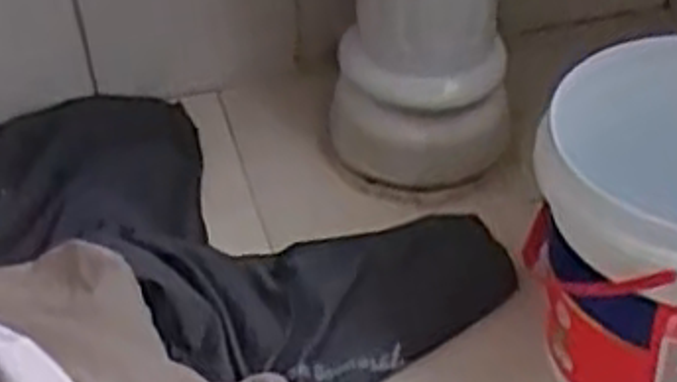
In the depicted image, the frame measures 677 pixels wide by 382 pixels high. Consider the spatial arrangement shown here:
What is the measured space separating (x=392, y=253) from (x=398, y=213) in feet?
0.379

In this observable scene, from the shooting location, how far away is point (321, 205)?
50.56 inches

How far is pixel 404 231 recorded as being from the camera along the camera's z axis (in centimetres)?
118.6

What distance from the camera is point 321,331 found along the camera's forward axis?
105.3 cm

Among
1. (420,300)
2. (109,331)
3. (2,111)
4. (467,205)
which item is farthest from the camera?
(2,111)

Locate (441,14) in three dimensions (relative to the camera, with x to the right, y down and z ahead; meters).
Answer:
(0.104, -0.178, 1.157)

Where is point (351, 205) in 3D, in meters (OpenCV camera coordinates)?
(0.014, 0.016, 1.279)

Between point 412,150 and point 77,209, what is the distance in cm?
35.5

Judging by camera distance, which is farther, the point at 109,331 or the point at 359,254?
the point at 359,254

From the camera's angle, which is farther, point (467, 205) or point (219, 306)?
point (467, 205)

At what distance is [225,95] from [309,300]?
1.061 feet

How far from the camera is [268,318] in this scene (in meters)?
1.066

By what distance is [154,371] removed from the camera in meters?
0.961

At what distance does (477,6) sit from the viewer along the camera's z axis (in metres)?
1.156

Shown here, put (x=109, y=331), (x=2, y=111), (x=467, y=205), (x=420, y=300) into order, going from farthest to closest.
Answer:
1. (x=2, y=111)
2. (x=467, y=205)
3. (x=420, y=300)
4. (x=109, y=331)

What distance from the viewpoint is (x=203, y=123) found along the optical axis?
128.4 centimetres

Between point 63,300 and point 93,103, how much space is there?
40.9 centimetres

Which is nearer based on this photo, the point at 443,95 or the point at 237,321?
the point at 237,321

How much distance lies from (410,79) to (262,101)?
0.168m

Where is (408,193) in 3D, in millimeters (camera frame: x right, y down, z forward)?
(76, 3, 1255)

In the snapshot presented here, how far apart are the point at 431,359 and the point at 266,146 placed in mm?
327

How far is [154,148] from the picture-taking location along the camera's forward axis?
128.3 cm

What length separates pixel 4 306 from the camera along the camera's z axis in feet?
3.292
